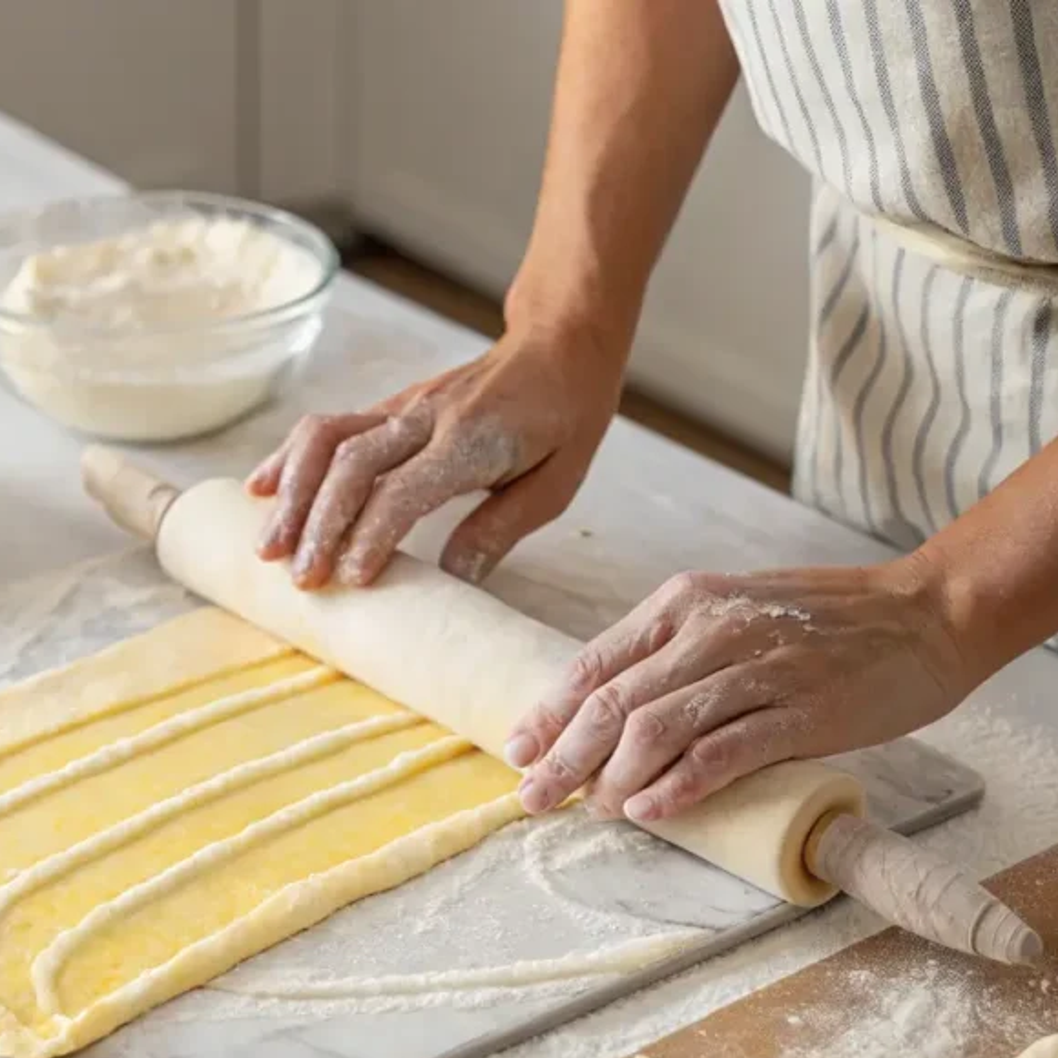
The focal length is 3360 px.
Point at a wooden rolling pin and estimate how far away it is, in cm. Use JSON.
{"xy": [495, 686], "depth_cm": 129.3}
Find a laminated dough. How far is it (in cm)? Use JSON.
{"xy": [114, 834], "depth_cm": 124.9}
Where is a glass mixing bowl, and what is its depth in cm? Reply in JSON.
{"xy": [137, 352], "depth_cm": 150.8}
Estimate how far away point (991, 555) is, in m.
1.27
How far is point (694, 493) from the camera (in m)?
1.51
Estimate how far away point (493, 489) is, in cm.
142.8
